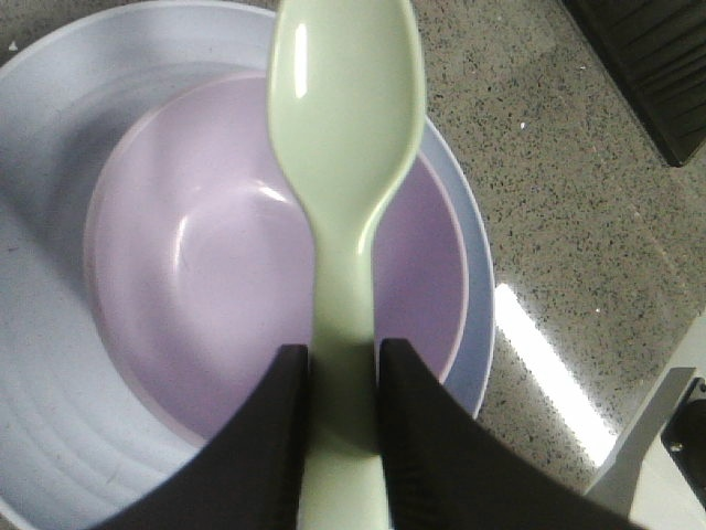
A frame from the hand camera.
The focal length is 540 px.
**Question:** I need to know if point 542,329 is closer than 360 millimeters to the camera. Answer yes or no.
**Answer:** Yes.

**Question:** I need to know if point 297,305 is closer than 400 millimeters to the camera. Answer yes or no.
**Answer:** Yes.

**Question:** I need to know if point 261,350 is closer than 100 millimeters to the camera. Answer yes or no.
**Answer:** No.

**Question:** I need to know if point 128,261 is closer than 150 millimeters to the camera. Answer yes or no.
**Answer:** No.

